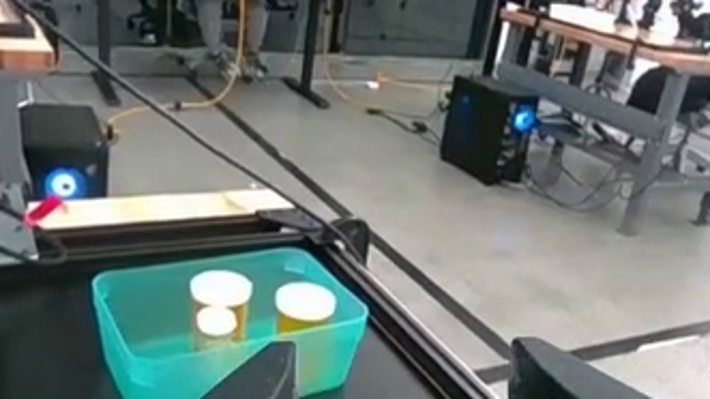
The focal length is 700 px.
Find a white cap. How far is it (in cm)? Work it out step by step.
Position in the image: (305, 301)
Endpoints: (275, 303), (335, 303)
Apparent size = 335 − 275 = 60 px
Actual size ≈ 4.6 cm
Distance = focal length × actual size ÷ apparent size = 700 × 4.6 ÷ 60 = 53.7 cm
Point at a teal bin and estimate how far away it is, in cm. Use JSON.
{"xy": [168, 372], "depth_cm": 45.4}
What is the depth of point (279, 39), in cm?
481.8
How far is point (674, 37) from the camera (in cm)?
314.2
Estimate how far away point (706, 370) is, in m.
2.237
